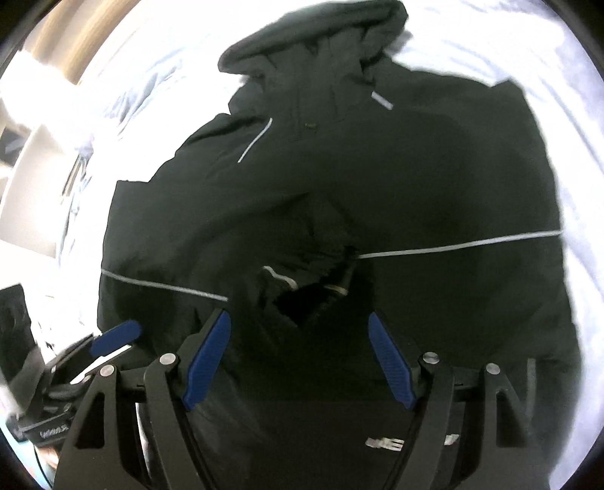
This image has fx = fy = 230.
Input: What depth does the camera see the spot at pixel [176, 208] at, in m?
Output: Approximately 0.250 metres.
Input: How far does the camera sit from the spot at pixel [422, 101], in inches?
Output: 6.5 inches from the camera.
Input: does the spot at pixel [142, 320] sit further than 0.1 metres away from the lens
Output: Yes.
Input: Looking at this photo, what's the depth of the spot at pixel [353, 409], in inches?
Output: About 5.4 inches.
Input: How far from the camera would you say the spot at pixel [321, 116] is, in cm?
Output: It's roughly 20.2 centimetres from the lens.
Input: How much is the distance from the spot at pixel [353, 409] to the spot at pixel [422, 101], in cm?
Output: About 27.0 centimetres.
